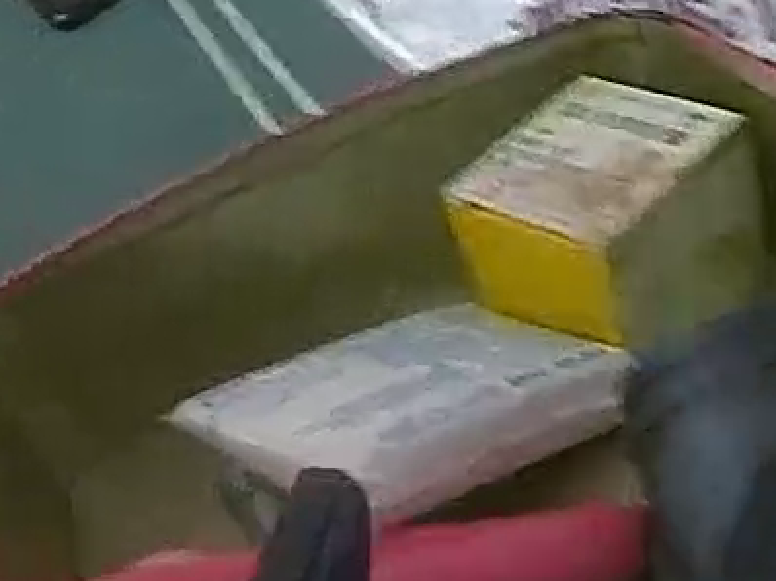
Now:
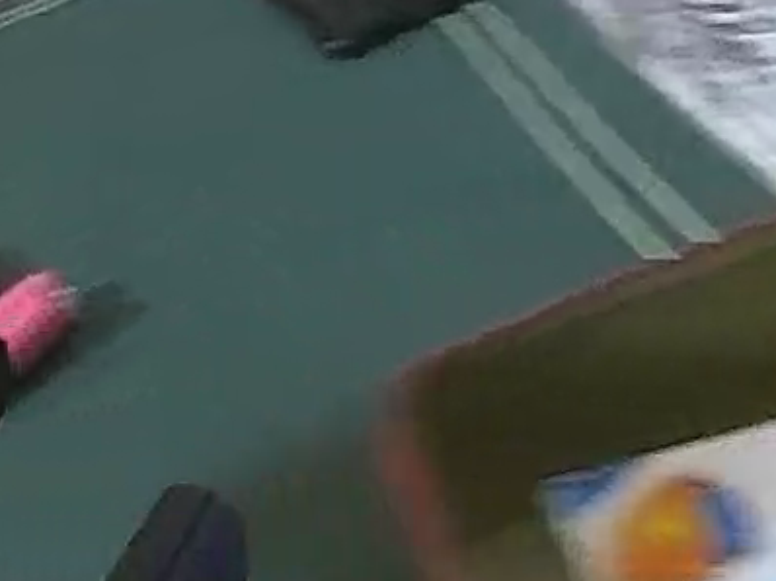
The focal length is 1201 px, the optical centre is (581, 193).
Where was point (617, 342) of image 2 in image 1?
[185, 249]
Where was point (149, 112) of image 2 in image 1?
out of view
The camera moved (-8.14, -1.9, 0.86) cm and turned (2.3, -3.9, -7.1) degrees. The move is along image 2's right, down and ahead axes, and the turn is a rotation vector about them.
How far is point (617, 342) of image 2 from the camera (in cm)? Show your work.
Match in image 1: (185, 249)
Lens distortion: too large to triangulate
Depth by eye ≈ 25.9 cm
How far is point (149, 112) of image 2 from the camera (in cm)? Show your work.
Match in image 1: out of view, so can't triangulate
Depth by eye ≈ 48.1 cm
